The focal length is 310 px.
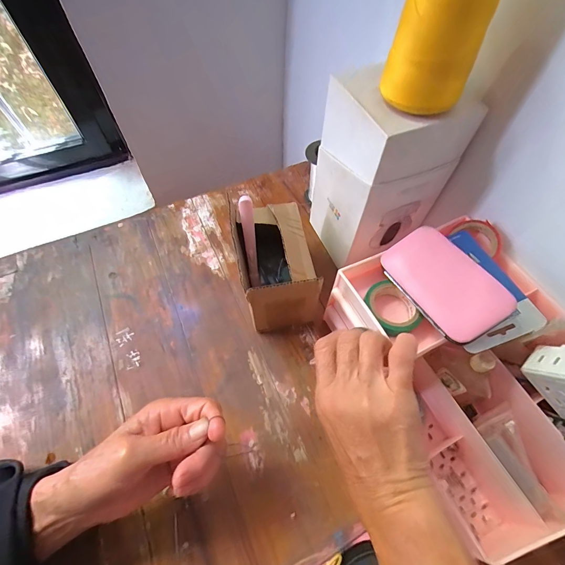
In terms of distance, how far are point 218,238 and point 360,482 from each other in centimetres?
36.2

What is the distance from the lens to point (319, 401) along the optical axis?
246 millimetres

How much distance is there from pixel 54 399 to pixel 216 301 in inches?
8.32

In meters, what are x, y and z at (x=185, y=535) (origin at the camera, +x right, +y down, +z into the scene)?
(-0.092, 0.240, 0.297)

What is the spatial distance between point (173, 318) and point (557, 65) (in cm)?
62.2

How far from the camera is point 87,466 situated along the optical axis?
231 millimetres

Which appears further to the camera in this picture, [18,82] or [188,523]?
[18,82]

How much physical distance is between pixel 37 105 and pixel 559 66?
80.53 inches

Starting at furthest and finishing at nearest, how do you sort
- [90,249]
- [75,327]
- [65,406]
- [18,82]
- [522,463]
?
[18,82]
[90,249]
[75,327]
[65,406]
[522,463]

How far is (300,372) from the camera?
369 mm

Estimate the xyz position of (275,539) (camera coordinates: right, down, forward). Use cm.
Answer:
(-0.6, 24.1, 29.4)

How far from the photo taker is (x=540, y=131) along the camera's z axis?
1.607 ft

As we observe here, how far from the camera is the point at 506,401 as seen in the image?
0.942ft

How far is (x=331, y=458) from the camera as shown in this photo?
1.065 feet

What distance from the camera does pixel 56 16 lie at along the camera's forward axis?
0.399 metres

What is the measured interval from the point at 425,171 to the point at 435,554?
0.297m

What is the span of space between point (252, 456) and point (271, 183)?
40.5 cm

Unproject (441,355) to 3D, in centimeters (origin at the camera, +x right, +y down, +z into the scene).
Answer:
(16.0, 7.3, 31.5)

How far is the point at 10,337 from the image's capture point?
38.9 cm

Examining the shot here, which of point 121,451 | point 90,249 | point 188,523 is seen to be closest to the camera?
point 121,451

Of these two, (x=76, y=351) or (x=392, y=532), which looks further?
(x=76, y=351)

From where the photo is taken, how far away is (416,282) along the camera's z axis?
0.939ft

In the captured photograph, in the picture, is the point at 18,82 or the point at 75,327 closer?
the point at 75,327
